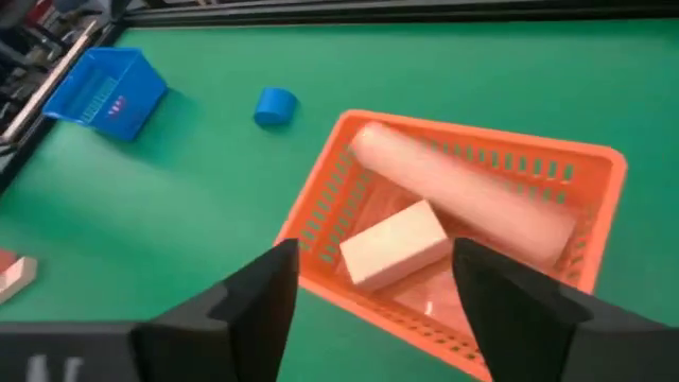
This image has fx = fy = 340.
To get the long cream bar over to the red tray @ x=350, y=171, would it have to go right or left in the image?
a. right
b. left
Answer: b. left
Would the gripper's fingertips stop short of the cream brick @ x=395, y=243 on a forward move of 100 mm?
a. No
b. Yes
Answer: a. No
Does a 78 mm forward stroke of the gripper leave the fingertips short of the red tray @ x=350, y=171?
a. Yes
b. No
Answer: a. Yes
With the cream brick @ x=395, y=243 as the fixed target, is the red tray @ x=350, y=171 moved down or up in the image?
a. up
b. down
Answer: b. down
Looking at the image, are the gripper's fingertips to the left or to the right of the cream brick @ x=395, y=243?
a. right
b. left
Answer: b. left
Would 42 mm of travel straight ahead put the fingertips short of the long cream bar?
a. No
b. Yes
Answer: b. Yes
